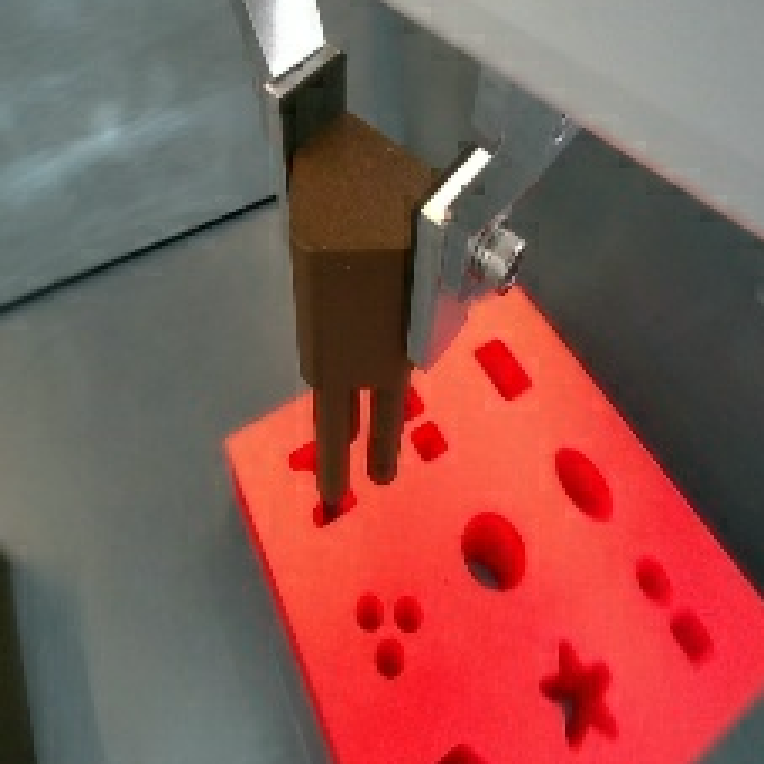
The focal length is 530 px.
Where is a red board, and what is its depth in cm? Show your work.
Position in the image: (533, 614)
Opposite edges: (312, 688), (678, 495)
Apparent size = √((678 - 312)² + (688 - 495)²) = 414 px
Actual size ≈ 22.9 cm
Distance = focal length · actual size / apparent size = 530 · 22.9 / 414 = 29.3 cm
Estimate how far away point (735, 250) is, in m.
0.305
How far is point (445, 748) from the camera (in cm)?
24.5
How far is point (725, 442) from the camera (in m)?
0.331
